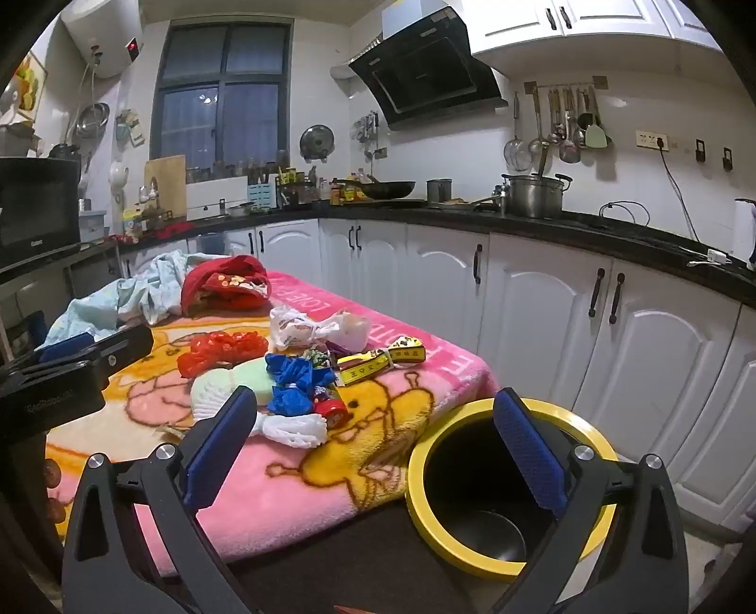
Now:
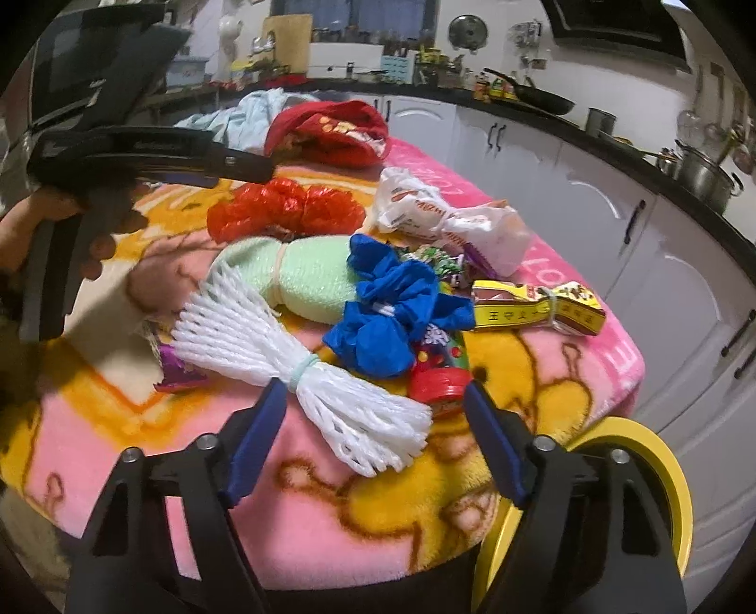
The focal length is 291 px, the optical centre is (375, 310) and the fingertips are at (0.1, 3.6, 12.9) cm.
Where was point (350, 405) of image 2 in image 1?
[288, 423]
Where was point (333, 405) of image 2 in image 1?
[280, 427]
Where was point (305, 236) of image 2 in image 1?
[240, 363]
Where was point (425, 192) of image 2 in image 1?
[298, 318]
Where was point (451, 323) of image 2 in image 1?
[324, 381]
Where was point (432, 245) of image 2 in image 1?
[310, 349]
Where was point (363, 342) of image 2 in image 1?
[286, 402]
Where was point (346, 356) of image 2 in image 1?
[280, 412]
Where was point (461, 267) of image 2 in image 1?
[329, 355]
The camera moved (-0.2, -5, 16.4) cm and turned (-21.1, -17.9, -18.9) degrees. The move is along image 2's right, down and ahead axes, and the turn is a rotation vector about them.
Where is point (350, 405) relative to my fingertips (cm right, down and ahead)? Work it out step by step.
In image 1: (288, 423)
Lens distortion: too large to triangulate
Estimated depth ≈ 11.8 cm
Right of the camera ≈ -1.1 cm
Down from the camera ≈ 4.1 cm
Offset = (right, down, depth) − fingertips = (-1.1, 4.1, 11.8) − (0.1, 3.6, 12.9) = (-1.2, 0.5, -1.1) cm
If I closed now, would that point be between the fingertips? yes
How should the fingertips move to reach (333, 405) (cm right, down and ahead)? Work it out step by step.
In image 1: (280, 427)
Lens distortion: too large to triangulate
Estimated depth ≈ 12.0 cm
Right of the camera ≈ -1.8 cm
Down from the camera ≈ 4.1 cm
Offset = (right, down, depth) − fingertips = (-1.8, 4.1, 12.0) − (0.1, 3.6, 12.9) = (-1.9, 0.5, -0.9) cm
If I closed now, would that point be between the fingertips? yes
